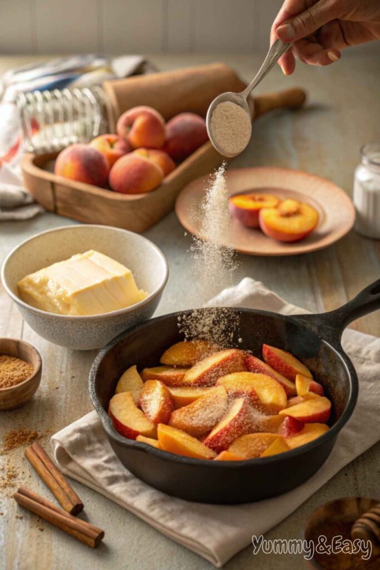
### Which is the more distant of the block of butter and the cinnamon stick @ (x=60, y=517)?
The block of butter.

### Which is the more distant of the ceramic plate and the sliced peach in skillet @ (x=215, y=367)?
The ceramic plate.

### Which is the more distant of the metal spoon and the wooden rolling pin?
The wooden rolling pin.

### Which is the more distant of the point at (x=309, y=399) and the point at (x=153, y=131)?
The point at (x=153, y=131).

